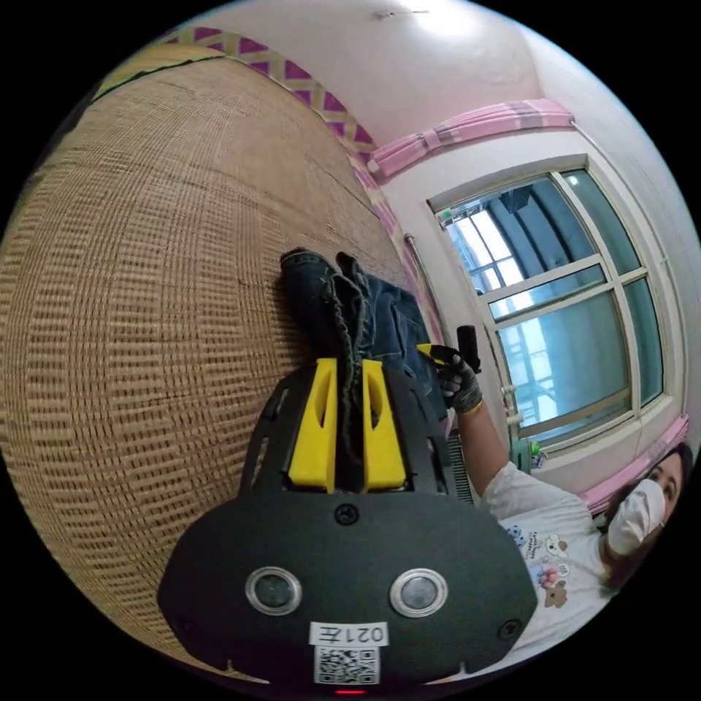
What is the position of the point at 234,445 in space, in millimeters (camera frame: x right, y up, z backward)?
(-96, -70, -137)

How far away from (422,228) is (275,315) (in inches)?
68.70

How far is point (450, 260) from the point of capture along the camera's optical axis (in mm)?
1408

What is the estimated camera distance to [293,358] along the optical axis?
0.708 ft

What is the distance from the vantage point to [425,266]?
1.505 m

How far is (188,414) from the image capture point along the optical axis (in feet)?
0.378

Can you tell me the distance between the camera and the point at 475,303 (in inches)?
54.08

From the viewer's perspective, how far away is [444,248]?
1.416m

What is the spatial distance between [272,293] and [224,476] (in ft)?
0.618

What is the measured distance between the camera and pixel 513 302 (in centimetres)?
138.3

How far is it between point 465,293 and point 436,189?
980 mm

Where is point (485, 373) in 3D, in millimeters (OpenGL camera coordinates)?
(977, -132, -1375)

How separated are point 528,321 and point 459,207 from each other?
117.6 cm

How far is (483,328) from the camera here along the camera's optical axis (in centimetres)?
136.8

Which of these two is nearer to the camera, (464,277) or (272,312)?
(272,312)

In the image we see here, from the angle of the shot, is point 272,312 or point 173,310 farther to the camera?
point 272,312
